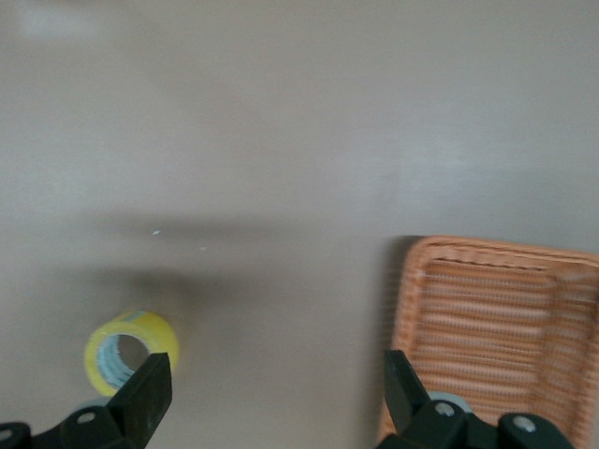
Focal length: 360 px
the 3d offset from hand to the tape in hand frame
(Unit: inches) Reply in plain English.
It's 9.7 inches to the left, 6.7 inches down and 11.9 inches forward.

